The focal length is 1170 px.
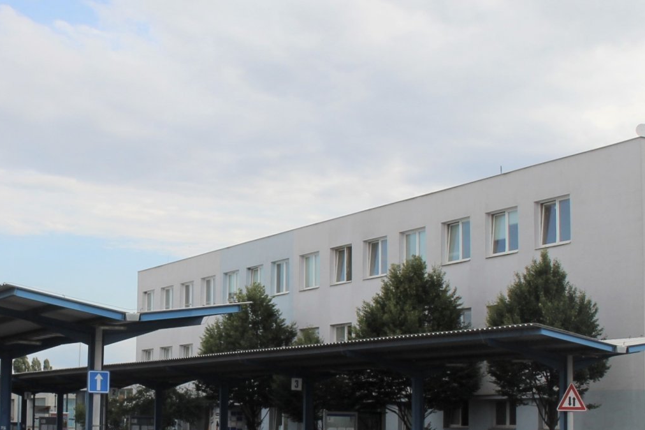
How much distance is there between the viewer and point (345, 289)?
174 feet

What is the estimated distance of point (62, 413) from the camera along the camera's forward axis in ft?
178

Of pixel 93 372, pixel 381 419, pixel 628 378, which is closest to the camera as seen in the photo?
pixel 93 372

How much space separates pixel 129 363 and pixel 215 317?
15.6 meters

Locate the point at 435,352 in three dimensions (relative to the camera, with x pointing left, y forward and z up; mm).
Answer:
(-3034, 32601, -3763)

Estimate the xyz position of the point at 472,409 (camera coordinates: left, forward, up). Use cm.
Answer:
(-554, 4480, -731)

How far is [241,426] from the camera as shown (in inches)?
2285

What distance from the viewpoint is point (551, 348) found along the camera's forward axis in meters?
29.9

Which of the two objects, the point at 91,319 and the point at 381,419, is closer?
the point at 91,319

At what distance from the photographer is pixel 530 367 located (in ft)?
125

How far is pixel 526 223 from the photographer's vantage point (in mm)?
43371

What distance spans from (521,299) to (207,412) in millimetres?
26404

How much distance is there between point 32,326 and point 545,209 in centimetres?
2134

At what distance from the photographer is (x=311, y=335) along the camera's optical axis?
2039 inches

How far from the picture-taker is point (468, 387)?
42758 millimetres

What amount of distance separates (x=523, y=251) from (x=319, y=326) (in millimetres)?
13710

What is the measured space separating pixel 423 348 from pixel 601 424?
9.64 m

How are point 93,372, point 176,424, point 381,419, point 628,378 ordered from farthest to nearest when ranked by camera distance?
point 176,424 → point 381,419 → point 628,378 → point 93,372

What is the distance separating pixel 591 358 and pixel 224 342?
2413 cm

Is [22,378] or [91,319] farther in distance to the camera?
[22,378]

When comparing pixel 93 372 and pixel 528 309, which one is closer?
pixel 93 372

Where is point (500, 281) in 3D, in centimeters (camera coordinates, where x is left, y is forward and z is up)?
(-642, 4438, -247)

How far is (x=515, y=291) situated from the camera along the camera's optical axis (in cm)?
3924
